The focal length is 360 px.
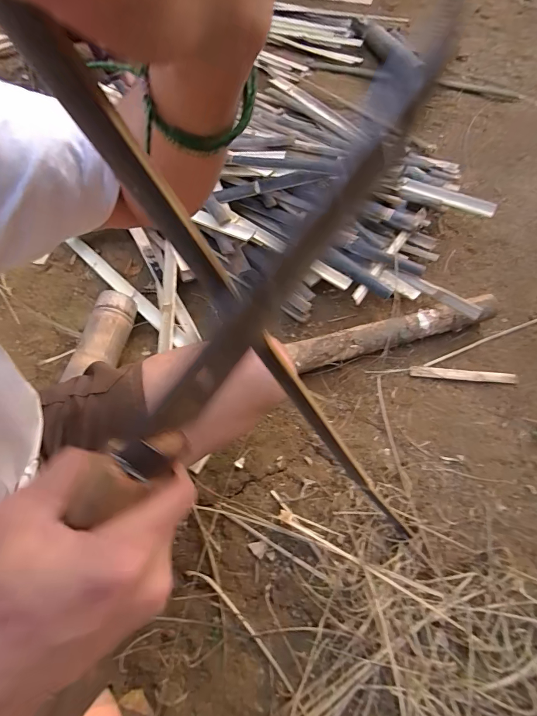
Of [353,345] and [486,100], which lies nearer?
[353,345]

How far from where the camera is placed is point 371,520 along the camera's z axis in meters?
0.663

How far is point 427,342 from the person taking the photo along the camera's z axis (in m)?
0.879

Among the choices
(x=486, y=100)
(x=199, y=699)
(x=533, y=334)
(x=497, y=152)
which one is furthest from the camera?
(x=486, y=100)

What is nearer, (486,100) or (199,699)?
(199,699)

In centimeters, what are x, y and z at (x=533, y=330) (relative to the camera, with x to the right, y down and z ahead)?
(67.3, -6.9, 91.4)

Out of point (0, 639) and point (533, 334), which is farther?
point (533, 334)

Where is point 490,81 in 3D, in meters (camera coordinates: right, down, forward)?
(0.966, -1.202, 1.565)

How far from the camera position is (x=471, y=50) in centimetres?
179.1

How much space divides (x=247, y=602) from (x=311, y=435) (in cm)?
31.3

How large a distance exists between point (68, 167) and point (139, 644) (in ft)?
2.234

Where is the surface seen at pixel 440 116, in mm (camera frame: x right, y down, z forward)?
(690, -969, 1445)

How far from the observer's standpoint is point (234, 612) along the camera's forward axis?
59.0 centimetres

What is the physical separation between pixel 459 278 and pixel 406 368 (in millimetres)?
360

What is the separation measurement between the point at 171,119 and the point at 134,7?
0.332ft

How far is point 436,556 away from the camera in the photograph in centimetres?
64.0

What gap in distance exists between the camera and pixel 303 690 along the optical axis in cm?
53.9

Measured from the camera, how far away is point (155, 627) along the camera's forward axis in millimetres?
585

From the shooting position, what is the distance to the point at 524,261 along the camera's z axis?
3.374 feet

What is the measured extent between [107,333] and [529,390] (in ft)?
3.126

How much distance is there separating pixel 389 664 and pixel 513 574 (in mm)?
280

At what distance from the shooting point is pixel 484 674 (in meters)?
0.561

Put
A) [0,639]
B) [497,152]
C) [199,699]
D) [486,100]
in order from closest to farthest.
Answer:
1. [0,639]
2. [199,699]
3. [497,152]
4. [486,100]
